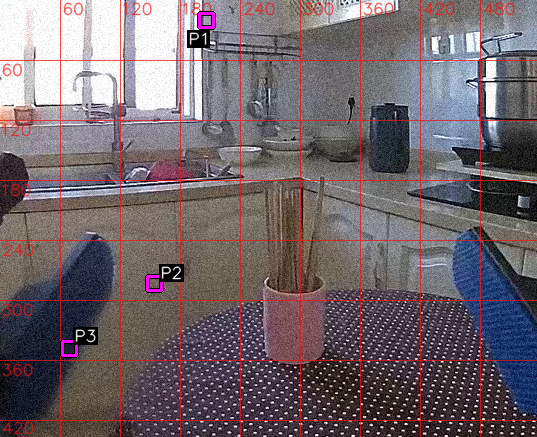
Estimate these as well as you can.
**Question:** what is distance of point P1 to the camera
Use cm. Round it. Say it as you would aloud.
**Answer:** one hundred eighty-one centimetres

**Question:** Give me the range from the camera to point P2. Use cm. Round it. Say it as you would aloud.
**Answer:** one hundred thirty-four centimetres

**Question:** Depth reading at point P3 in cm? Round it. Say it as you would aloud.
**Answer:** nine centimetres

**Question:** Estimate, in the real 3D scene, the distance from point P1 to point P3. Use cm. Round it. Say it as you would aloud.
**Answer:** one hundred ninety-four centimetres

